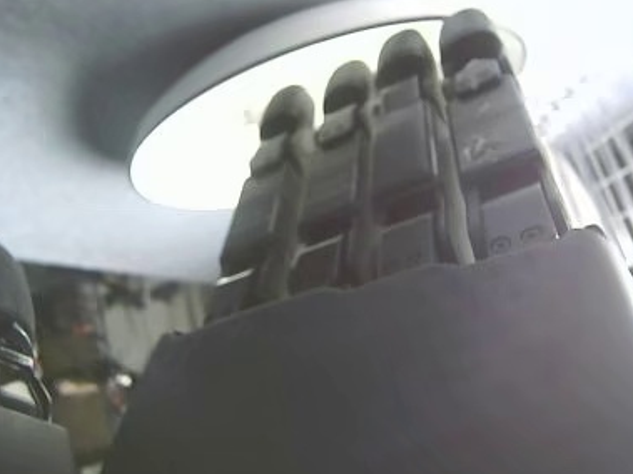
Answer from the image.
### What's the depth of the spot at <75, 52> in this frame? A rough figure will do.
19 centimeters

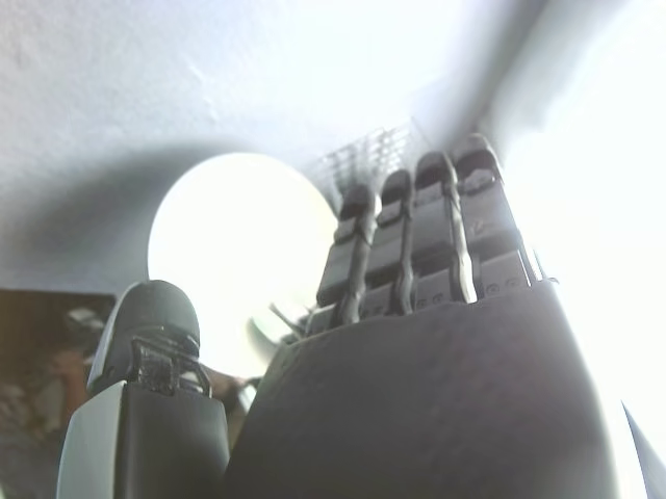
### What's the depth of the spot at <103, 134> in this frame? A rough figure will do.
23 centimeters

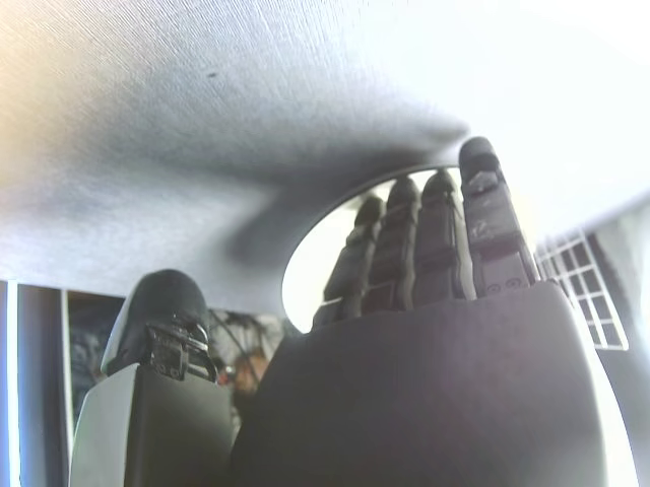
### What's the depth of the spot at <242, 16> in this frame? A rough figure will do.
9 centimeters

